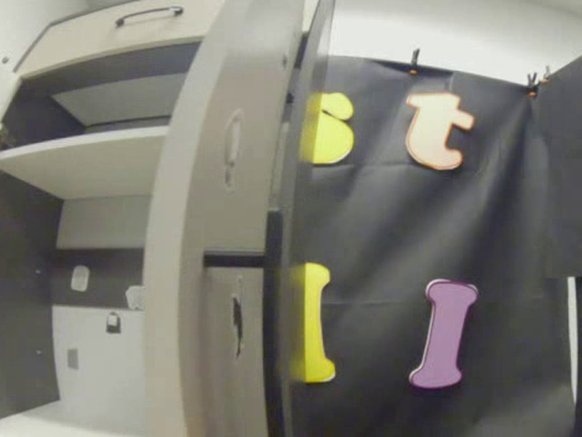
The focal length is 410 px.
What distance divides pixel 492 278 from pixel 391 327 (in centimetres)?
32.6

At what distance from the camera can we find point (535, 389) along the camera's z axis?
836mm

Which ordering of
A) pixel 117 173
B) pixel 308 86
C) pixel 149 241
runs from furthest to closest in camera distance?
pixel 117 173 > pixel 308 86 > pixel 149 241

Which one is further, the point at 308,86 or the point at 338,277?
the point at 338,277

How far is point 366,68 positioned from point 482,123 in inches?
15.74

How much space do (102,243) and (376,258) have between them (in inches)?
25.43

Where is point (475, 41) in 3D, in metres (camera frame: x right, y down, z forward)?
(0.634, -0.834, 1.311)

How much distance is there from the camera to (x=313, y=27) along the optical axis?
49.0cm

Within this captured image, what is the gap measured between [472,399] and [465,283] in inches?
14.65

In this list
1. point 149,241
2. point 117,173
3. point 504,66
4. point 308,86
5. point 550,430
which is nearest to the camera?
point 149,241

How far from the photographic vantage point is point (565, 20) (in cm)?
142.1

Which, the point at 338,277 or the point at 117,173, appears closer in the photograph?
the point at 117,173

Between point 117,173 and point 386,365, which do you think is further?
point 386,365

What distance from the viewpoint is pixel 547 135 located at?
38.06 inches

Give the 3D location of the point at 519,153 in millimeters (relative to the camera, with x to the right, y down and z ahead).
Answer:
(657, -252, 1035)

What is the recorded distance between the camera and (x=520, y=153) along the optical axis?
103.6 cm

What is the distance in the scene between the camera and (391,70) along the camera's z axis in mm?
1140

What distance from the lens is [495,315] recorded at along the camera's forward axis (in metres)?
0.927

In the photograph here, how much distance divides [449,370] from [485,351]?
12.2 cm

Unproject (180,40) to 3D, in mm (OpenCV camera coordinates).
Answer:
(-179, -289, 505)

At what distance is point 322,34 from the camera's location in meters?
0.505

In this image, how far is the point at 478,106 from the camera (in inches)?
43.13

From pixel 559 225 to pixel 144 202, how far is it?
98.2cm
